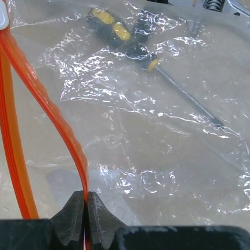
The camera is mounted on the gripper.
Q: I need to know if the screwdriver at x=129, y=39 is closer than 50 centimetres to the camera.
A: yep
Q: How much distance separates the camera from the point at x=103, y=216? (Unit: centimetres)
A: 9.5 centimetres
Q: Guess how far the point at x=11, y=50 is from the lens. (Unit: centimetres)
A: 11.3 centimetres
Q: How far into the scene is the point at x=157, y=159, counting from the camera? (Unit: centimetres)
A: 28.3 centimetres
Q: Please tell me the depth of the point at x=33, y=174 as seen from the camera. (Unit: centimetres)
A: 28.9 centimetres
